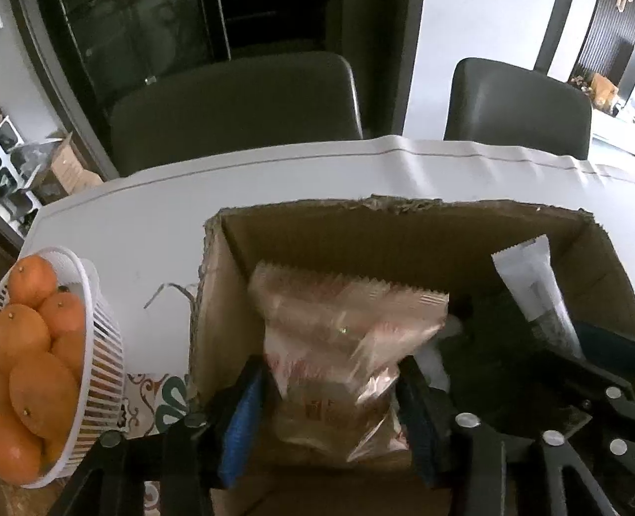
Quick one: depth of the point at (464, 180)? Report lengths in cm.
About 35.8 cm.

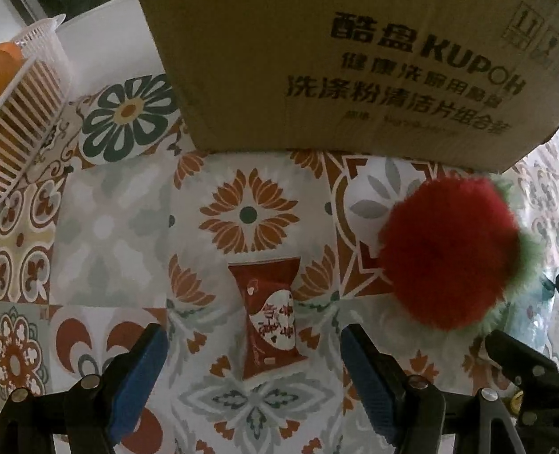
Quick one: depth of the point at (155, 131)? Report lengths in cm.
About 17.2 cm.

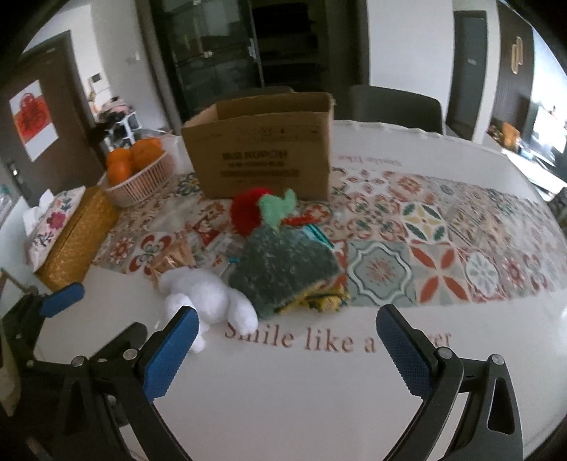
Quick one: depth of the point at (420, 86)? Report lengths in cm.
About 95.1 cm.

